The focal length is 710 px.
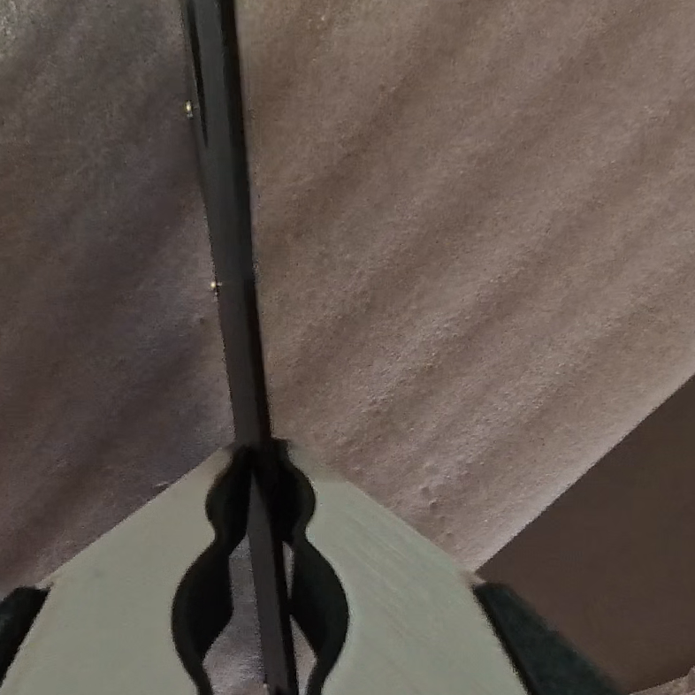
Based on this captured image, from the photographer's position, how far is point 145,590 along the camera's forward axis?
8.7 cm

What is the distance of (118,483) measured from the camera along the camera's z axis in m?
0.25

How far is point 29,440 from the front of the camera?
24.7cm

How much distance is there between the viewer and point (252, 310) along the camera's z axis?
11.9 centimetres

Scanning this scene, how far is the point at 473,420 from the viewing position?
0.26 m

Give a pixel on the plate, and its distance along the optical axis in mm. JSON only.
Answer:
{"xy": [211, 59], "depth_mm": 121}

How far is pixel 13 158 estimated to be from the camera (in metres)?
0.24

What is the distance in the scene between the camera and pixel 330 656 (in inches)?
3.67

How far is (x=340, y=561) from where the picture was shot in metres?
0.10
